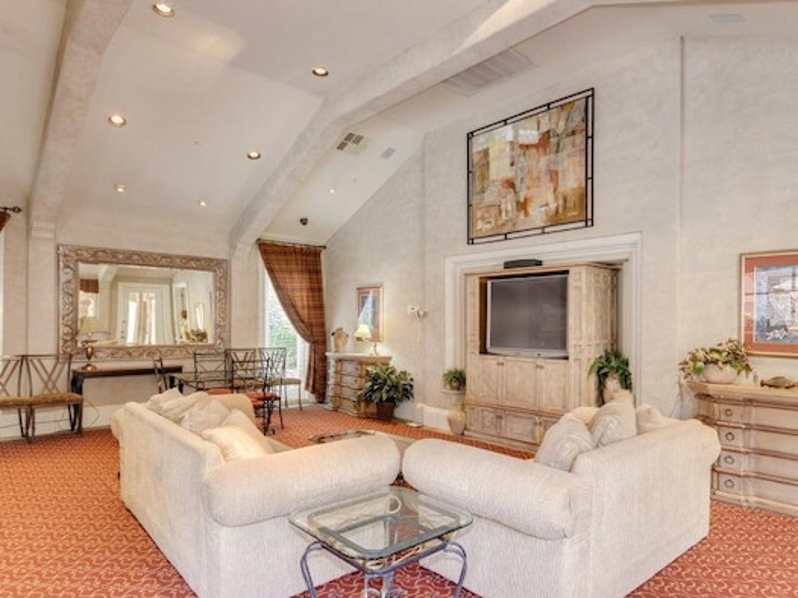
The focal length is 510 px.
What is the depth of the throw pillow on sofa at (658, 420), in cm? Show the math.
Edge pixels: (636, 421), (678, 421)
Physical size ~ 25.8 cm
Apparent size = 678 - 636 = 42 px
Depth = focal length * physical size / apparent size = 510 * 25.8 / 42 = 313.3 cm
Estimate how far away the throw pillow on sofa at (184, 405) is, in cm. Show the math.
Edge pixels: (168, 419), (202, 392)
Physical size ~ 28.3 cm
Apparent size = sqrt((202 - 168)**2 + (419 - 392)**2) = 43 px
Depth = focal length * physical size / apparent size = 510 * 28.3 / 43 = 335.7 cm
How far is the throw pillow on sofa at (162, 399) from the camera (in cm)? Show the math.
Edge pixels: (150, 409), (176, 387)
Physical size ~ 24.1 cm
Apparent size = sqrt((176 - 150)**2 + (409 - 387)**2) = 34 px
Depth = focal length * physical size / apparent size = 510 * 24.1 / 34 = 361.5 cm
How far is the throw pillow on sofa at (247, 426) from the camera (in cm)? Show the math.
Edge pixels: (226, 417), (275, 449)
Physical size ~ 33.8 cm
Apparent size = sqrt((275 - 226)**2 + (449 - 417)**2) = 59 px
Depth = focal length * physical size / apparent size = 510 * 33.8 / 59 = 292.2 cm
